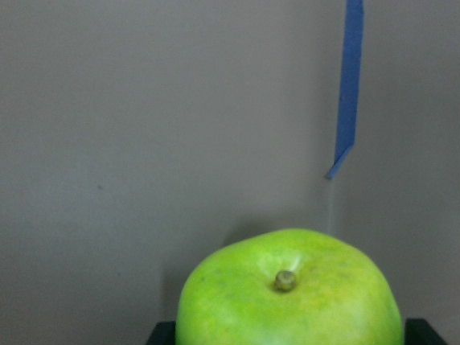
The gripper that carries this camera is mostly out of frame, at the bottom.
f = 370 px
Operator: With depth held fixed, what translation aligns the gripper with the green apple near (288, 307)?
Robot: You'd go 0.3 cm to the left and 2.4 cm up.
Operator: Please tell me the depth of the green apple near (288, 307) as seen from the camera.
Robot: Its depth is about 12.4 cm.
